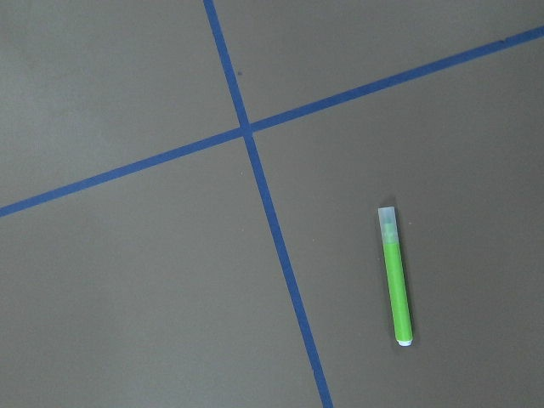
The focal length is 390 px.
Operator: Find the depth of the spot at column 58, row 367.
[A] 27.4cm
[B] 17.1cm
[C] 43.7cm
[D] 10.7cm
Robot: C
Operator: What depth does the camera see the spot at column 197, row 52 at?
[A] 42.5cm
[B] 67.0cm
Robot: A
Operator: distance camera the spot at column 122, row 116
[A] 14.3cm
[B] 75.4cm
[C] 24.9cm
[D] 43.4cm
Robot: D
